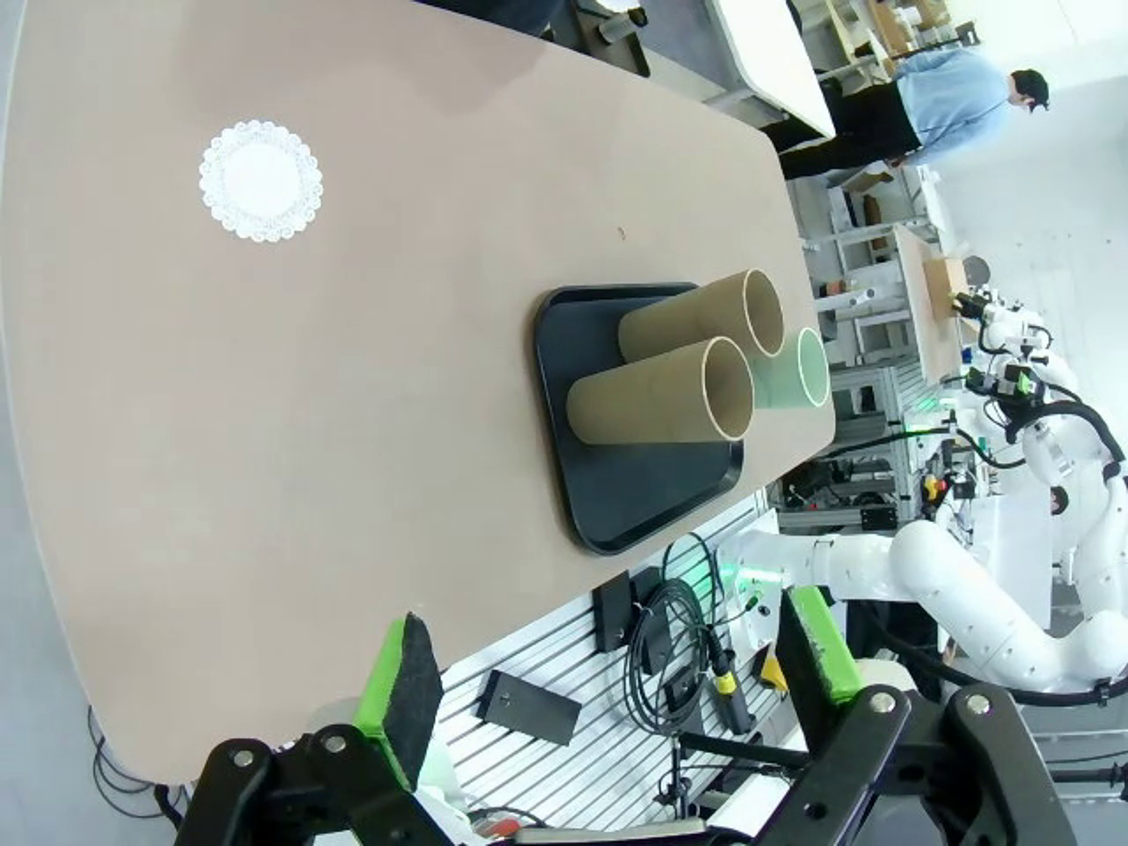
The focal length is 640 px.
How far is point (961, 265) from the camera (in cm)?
233.8
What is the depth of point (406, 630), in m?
0.127
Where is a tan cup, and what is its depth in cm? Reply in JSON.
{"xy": [688, 395], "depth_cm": 49.5}
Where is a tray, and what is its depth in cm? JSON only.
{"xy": [624, 492], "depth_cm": 65.5}
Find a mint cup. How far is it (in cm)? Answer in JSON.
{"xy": [794, 379], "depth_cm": 63.9}
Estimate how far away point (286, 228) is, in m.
0.417
